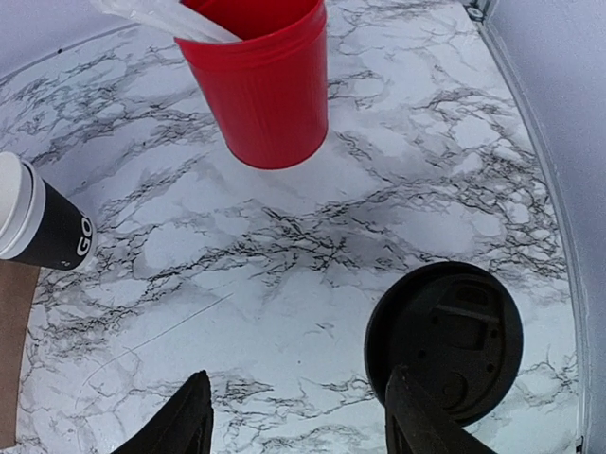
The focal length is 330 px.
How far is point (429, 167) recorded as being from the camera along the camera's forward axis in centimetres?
29.3

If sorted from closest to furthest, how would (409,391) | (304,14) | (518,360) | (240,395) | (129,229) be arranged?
1. (409,391)
2. (518,360)
3. (304,14)
4. (240,395)
5. (129,229)

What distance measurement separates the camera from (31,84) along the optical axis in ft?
1.319

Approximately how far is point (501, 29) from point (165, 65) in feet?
1.667

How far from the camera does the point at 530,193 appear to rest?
0.908ft

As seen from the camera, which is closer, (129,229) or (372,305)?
(372,305)

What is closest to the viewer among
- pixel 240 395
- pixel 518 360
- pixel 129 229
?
pixel 518 360

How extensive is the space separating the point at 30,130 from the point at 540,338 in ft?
2.245

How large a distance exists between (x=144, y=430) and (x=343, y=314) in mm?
213

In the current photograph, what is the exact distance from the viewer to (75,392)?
0.247 meters

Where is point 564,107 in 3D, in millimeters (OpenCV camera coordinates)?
(336, -146, 292)

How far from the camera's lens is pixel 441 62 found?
1.105ft

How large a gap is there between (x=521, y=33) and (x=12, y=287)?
2.368ft

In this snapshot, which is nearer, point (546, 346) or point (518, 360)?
point (518, 360)

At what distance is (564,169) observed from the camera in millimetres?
301

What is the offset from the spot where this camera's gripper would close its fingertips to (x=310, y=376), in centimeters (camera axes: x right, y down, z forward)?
(1.1, 7.1, 15.0)

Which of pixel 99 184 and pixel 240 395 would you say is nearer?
pixel 240 395

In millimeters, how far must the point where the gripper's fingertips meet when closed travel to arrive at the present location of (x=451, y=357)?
82

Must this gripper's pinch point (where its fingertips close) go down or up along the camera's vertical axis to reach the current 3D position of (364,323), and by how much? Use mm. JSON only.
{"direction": "down", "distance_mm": 29}

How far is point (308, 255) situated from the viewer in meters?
0.276

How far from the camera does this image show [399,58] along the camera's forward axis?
1.120ft

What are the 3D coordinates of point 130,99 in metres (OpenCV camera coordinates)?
(-0.206, -0.156, 0.353)

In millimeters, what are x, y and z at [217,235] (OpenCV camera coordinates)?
(-70, 10, 287)

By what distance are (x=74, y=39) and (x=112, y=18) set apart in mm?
97

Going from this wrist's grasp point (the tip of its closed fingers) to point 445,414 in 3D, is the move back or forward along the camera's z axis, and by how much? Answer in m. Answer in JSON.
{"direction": "back", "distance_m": 0.029}

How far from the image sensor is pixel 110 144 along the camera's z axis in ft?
1.095

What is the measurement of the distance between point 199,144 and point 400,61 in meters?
0.249
